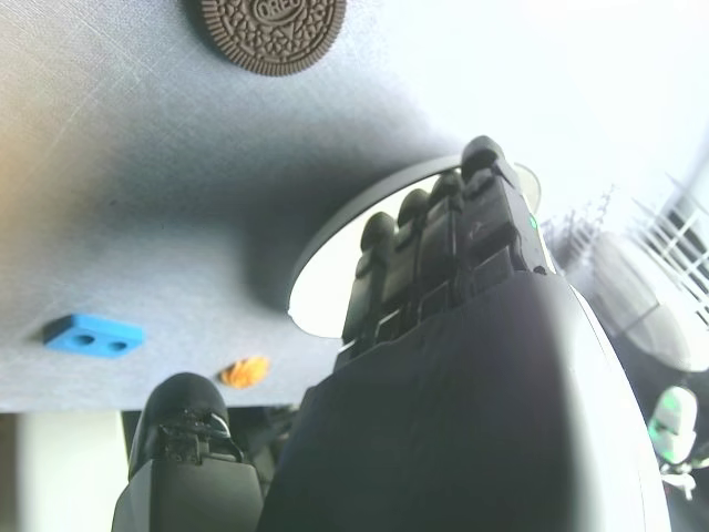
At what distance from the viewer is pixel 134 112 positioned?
4.86 inches

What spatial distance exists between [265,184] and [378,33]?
0.266ft

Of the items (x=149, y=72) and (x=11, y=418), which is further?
(x=11, y=418)

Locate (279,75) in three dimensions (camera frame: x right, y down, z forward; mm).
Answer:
(-35, -73, 129)

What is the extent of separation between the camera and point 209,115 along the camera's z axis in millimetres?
137

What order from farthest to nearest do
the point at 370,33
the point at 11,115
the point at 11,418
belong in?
the point at 11,418
the point at 370,33
the point at 11,115

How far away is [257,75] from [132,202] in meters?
0.074

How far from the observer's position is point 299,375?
17.43 inches

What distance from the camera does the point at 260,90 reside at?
138 millimetres

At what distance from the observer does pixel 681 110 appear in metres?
0.322

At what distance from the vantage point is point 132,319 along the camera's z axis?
0.214 meters

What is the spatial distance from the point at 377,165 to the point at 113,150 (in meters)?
0.120

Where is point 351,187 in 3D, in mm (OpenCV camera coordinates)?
(-16, -54, 206)

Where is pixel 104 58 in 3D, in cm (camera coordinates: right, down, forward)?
(-8.2, -6.8, 10.7)

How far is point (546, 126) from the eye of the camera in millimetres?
247

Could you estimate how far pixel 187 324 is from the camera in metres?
0.244

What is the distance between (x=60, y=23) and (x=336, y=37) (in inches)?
3.15

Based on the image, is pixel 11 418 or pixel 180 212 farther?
pixel 11 418

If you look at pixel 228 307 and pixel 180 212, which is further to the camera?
pixel 228 307

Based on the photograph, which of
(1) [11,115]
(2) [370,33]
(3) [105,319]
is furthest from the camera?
(3) [105,319]

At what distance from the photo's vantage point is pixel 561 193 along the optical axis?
1.129 feet

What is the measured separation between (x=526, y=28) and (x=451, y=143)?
0.064 m

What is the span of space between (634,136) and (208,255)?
36.0 centimetres
